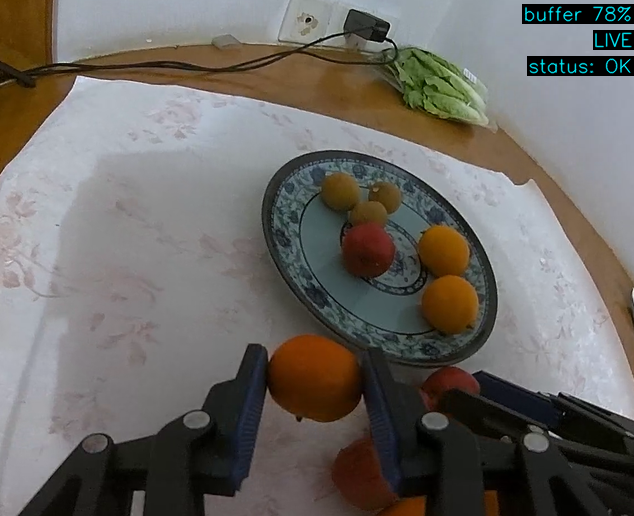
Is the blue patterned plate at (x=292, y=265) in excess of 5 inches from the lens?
yes
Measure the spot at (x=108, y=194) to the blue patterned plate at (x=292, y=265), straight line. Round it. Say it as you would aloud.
five inches
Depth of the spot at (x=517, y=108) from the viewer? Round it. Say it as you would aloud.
twenty-three inches
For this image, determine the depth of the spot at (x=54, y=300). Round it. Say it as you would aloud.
five inches
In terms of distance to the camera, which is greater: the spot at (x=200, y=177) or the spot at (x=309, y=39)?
the spot at (x=309, y=39)
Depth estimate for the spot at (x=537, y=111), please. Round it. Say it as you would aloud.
twenty-two inches
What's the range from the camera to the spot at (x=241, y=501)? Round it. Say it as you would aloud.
four inches
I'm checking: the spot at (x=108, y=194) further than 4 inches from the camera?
yes
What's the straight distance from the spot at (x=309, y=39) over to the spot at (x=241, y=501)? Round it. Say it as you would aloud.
twenty-three inches
